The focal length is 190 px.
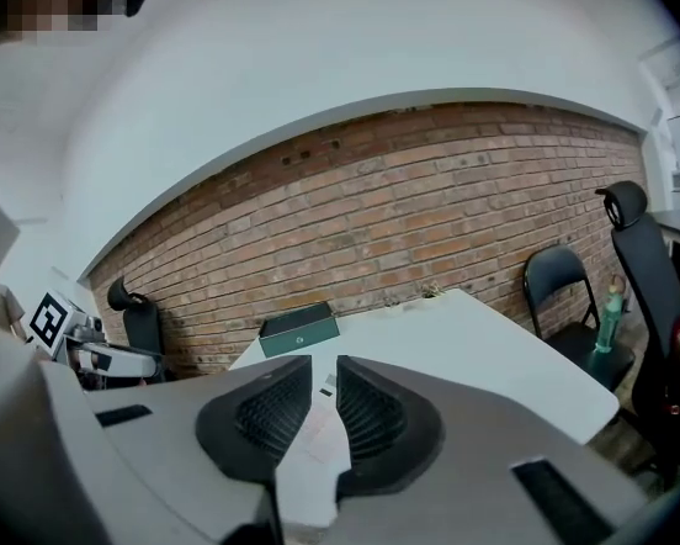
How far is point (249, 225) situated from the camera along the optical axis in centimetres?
68.9

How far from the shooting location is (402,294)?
0.69 metres

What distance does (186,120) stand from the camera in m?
0.46

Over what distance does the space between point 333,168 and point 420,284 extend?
53.9cm

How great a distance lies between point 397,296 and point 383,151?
21.31 inches

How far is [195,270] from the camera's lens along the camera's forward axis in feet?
2.47

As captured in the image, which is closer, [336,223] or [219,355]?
[336,223]

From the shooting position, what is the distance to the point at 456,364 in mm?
332

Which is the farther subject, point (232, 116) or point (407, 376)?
point (232, 116)

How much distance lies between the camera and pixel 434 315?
53.6cm

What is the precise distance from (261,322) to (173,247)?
0.62m

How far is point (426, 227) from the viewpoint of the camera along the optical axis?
639 millimetres

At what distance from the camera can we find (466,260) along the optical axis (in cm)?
65.0

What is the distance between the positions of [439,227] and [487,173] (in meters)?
0.31

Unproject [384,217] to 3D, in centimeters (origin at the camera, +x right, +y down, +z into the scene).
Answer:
(16.3, -19.5, 64.4)

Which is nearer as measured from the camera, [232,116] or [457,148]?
[232,116]

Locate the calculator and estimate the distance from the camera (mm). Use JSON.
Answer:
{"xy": [328, 386], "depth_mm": 338}

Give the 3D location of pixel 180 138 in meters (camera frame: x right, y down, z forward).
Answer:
(-0.622, -0.524, 0.479)
